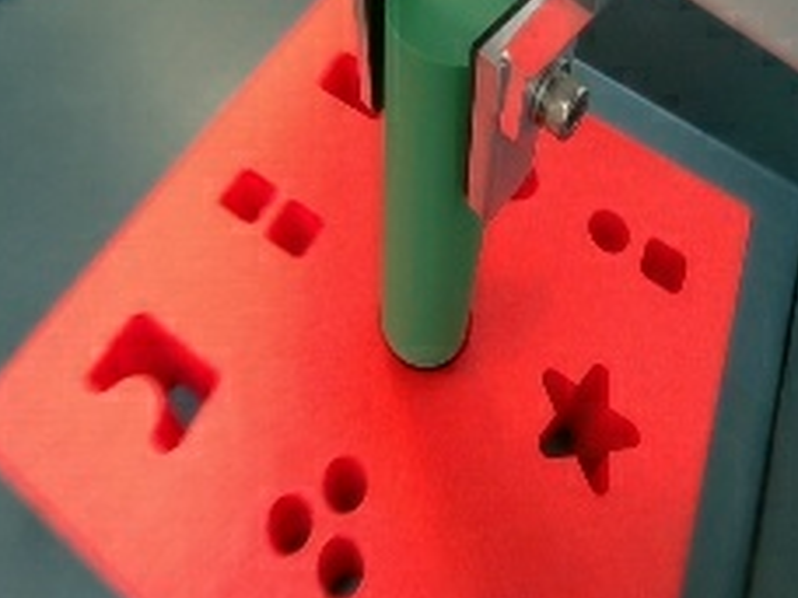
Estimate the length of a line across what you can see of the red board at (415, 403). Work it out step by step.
Actual span ~ 23.2 cm
Edges: (106, 249), (689, 540)
Apparent span = sqrt((689 - 106)**2 + (540 - 249)**2) = 652 px
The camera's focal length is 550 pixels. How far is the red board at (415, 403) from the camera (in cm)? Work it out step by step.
Depth = focal length * actual span / apparent span = 550 * 23.2 / 652 = 19.6 cm
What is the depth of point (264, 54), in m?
0.35
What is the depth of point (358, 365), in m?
0.20
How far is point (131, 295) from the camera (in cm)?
21.1
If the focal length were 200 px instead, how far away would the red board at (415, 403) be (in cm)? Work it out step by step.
Depth = focal length * actual span / apparent span = 200 * 23.2 / 652 = 7.1 cm
